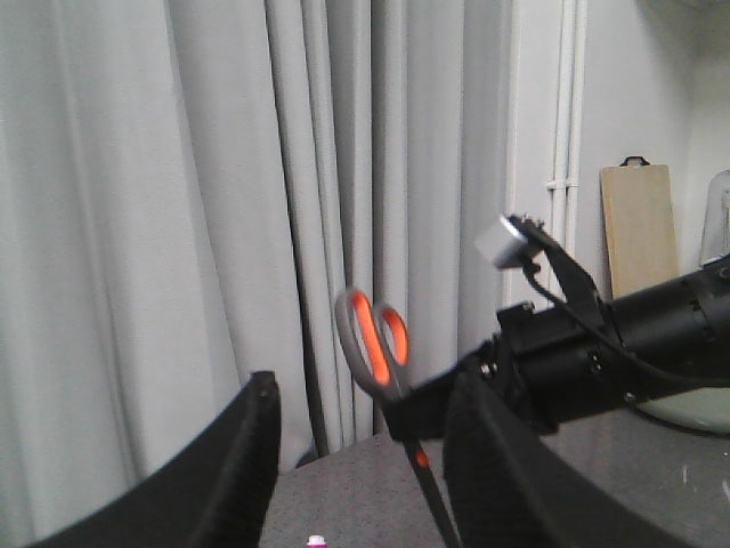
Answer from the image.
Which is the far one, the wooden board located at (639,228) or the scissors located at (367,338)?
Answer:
wooden board
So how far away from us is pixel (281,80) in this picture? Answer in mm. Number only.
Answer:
683
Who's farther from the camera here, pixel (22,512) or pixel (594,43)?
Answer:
pixel (594,43)
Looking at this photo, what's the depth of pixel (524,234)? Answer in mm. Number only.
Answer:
298
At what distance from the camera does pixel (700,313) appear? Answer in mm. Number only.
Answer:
266
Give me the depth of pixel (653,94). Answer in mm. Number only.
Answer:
1235
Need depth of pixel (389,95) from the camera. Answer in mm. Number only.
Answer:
782
